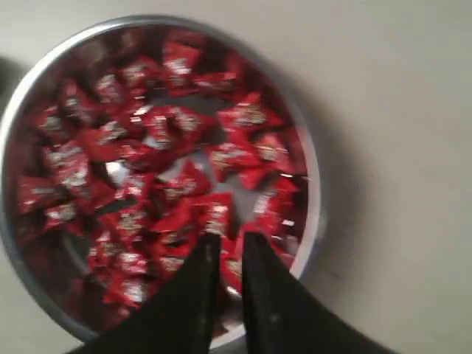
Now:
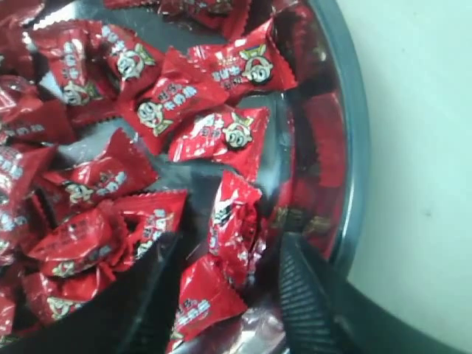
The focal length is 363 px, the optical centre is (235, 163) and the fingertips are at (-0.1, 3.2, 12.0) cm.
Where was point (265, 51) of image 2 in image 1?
[259, 107]
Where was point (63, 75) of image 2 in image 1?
[156, 134]
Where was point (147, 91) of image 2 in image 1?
[200, 137]
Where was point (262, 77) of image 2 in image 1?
[261, 121]
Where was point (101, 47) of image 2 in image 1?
[174, 118]
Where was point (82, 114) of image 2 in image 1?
[168, 155]
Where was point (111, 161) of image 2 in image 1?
[186, 177]
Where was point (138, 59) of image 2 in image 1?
[193, 121]
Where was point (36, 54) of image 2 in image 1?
[141, 126]
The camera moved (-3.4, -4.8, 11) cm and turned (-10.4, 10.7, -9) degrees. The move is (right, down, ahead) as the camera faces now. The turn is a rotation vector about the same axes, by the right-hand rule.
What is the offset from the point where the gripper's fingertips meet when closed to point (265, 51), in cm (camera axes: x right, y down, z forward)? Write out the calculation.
Same point in image 1: (259, 107)
Lens distortion: small
Corrected for the turn = (259, 107) rotated by (10.4, -10.7, 9) degrees = (205, 36)
Parallax in x = 205 − 265 = -60 px
Pixels from centre = 205 − 235 = -30 px
Depth = (focal length × move right − pixels from centre × move ahead) / parallax = (363 × (-3.4) − (-30) × 11) / (-60) = (-1234.2 − (-330)) / (-60) = -904.2 / (-60) = 15.1 cm
Right of the camera = (x − centre x) × depth / focal length = (265 − 235) × 15.1 / 363 = 1.2 cm
Down from the camera = (y − centre y) × depth / focal length = (51 − 163) × 15.1 / 363 = -4.7 cm
From the fingertips = (right, down, depth) − fingertips = (1.2, -4.7, 15.1) − (-0.1, 3.2, 12.0) = (1.3, -7.9, 3.1) cm
Between the fingers? no
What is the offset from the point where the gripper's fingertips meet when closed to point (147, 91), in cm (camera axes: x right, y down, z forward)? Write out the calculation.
Same point in image 1: (200, 137)
Lens distortion: small
Corrected for the turn = (200, 137) rotated by (10.4, -10.7, 9) degrees = (138, 56)
Parallax in y = 56 − 91 = -35 px
Pixels from centre = 56 − 163 = -107 px
Depth = (focal length × move down − pixels from centre × move ahead) / parallax = (363 × (-4.8) − (-107) × 11) / (-35) = (-1742.4 − (-1177)) / (-35) = -565.4 / (-35) = 16.2 cm
Right of the camera = (x − centre x) × depth / focal length = (147 − 235) × 16.2 / 363 = -3.9 cm
Down from the camera = (y − centre y) × depth / focal length = (91 − 163) × 16.2 / 363 = -3.2 cm
From the fingertips = (right, down, depth) − fingertips = (-3.9, -3.2, 16.2) − (-0.1, 3.2, 12.0) = (-3.8, -6.4, 4.2) cm
Between the fingers? no
